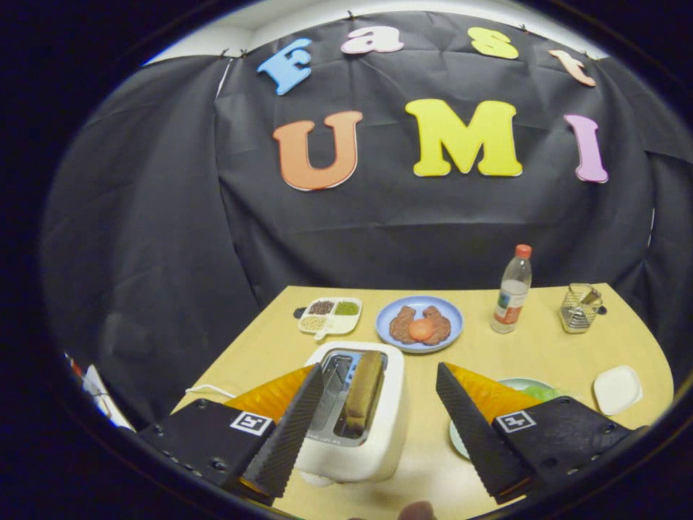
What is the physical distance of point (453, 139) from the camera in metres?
0.580

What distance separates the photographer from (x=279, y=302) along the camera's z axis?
0.731 metres

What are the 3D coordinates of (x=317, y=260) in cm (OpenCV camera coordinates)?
(-10.9, 0.1, 85.8)

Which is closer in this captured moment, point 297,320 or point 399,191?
point 297,320

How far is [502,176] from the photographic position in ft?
1.887

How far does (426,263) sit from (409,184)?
313 millimetres

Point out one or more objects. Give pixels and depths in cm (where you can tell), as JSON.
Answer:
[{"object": "wooden table", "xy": [548, 354], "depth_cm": 31.0}, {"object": "white toaster", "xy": [355, 419], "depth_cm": 14.2}, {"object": "blue plate", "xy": [419, 324], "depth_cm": 49.2}, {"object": "small white dish", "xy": [617, 389]}, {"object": "bottle", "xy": [513, 290], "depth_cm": 38.0}, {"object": "wire basket", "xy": [580, 308]}]

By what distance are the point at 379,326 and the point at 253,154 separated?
2.565 feet

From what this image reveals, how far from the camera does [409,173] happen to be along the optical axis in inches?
26.58

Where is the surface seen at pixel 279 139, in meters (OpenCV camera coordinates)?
(-0.262, -0.494, 0.705)

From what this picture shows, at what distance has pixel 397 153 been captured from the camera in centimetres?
65.9

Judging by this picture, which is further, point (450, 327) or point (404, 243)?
point (404, 243)

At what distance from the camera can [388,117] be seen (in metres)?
0.611

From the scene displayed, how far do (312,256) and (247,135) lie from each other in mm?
599

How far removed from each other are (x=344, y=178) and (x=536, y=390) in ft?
2.713

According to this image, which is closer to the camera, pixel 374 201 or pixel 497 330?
pixel 497 330

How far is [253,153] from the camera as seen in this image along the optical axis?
0.721m

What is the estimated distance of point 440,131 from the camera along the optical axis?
0.583 meters
